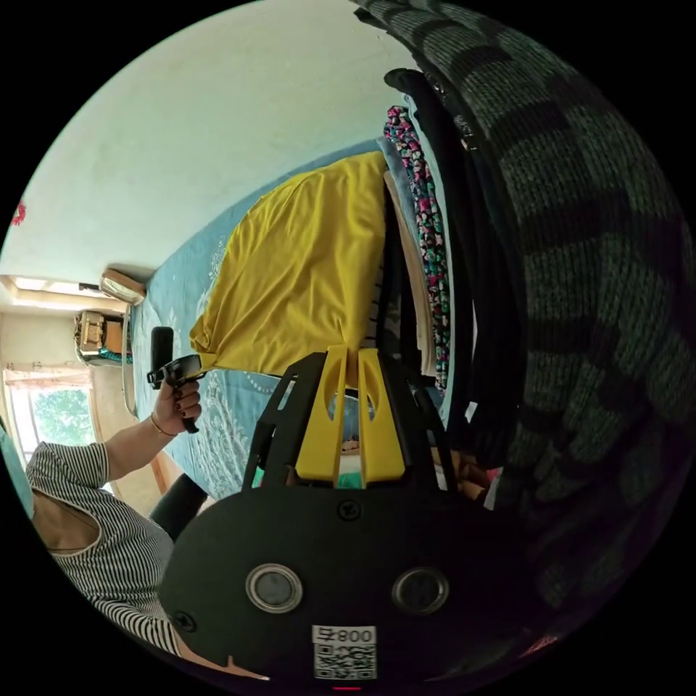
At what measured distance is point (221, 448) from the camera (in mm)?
708

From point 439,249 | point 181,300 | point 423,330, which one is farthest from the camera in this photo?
point 181,300

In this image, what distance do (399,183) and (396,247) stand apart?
4.42 inches

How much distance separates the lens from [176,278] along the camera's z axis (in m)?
0.90

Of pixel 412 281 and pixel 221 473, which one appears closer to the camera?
pixel 412 281

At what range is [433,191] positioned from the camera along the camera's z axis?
0.659 feet

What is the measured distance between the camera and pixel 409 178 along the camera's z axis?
0.23 metres

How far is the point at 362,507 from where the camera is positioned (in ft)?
0.15

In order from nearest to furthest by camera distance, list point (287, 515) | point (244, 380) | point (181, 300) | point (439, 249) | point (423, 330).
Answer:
point (287, 515) < point (439, 249) < point (423, 330) < point (244, 380) < point (181, 300)

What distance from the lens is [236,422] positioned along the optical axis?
632mm

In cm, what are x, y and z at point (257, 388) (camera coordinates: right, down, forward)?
(-27.7, 10.6, 56.8)

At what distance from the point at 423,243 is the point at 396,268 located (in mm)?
97

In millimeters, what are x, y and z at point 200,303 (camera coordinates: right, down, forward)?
(-642, -211, 720)

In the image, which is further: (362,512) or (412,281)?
(412,281)

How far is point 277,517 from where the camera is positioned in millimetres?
42

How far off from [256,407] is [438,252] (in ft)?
1.99

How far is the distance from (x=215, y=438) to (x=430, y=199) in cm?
103.4

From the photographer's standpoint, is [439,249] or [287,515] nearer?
[287,515]

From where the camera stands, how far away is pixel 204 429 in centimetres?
77.5

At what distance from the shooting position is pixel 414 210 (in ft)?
0.79

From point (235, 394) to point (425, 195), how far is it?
73.5 centimetres

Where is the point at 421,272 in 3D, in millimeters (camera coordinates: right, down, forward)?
(108, -121, 285)

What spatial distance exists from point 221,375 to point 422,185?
0.79m
